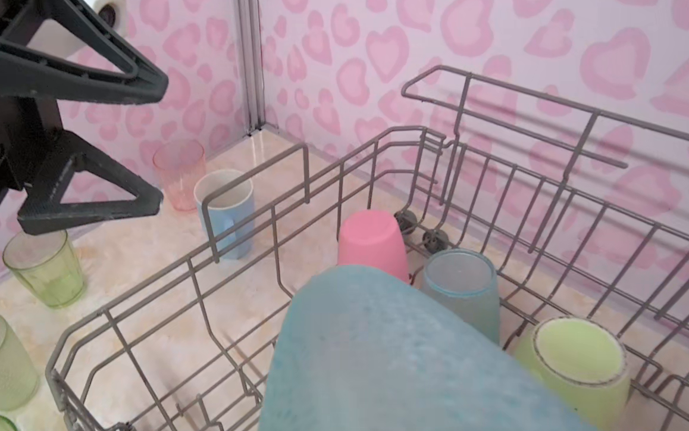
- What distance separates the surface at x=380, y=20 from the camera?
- Approximately 63.2 centimeters.
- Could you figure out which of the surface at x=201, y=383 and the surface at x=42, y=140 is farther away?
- The surface at x=201, y=383.
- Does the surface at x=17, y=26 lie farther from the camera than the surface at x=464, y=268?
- Nope.
